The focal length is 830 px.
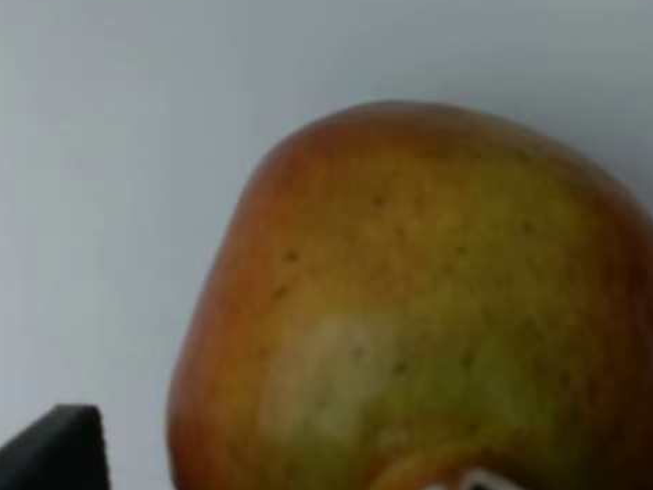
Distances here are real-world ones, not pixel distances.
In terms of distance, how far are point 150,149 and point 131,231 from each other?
1.8 centimetres

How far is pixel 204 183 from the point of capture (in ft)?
0.581

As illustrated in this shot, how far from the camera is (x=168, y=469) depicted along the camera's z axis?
173mm

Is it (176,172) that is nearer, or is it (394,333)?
(394,333)

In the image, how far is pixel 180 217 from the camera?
177mm

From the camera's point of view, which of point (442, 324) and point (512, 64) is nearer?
point (442, 324)

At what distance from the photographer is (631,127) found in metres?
0.165

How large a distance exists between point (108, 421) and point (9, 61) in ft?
0.263

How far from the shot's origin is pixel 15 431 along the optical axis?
7.06 inches

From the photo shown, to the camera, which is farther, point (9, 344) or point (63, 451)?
point (9, 344)

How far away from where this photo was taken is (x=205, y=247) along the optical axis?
0.176m

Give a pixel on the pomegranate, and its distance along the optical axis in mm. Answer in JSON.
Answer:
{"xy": [440, 336], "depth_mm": 89}

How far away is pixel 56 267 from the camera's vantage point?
7.10 inches

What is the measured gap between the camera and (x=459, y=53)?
0.561ft

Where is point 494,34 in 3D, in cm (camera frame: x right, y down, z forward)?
(3.4, -4.3, 17.0)

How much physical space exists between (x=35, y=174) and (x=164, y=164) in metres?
0.028

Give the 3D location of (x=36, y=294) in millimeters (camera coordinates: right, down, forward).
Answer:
(-61, 10, 180)
